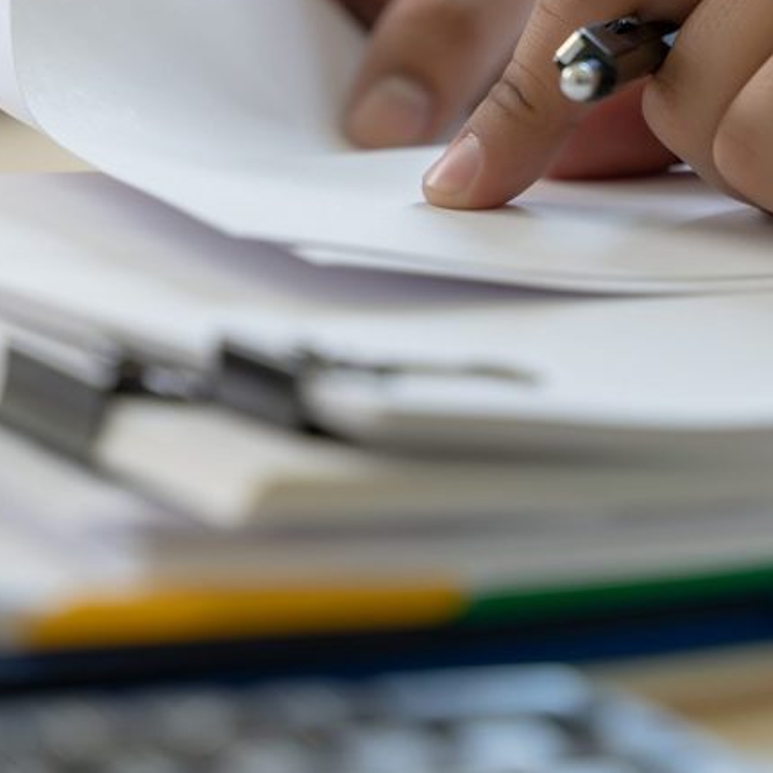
the pen camera depth:
0.633 m
true distance the pen located at (611, 56) to the surface at (428, 444):
0.180 m
depth at the surface at (543, 696):
0.456 m
viewer distance to the surface at (124, 628):
0.459 m
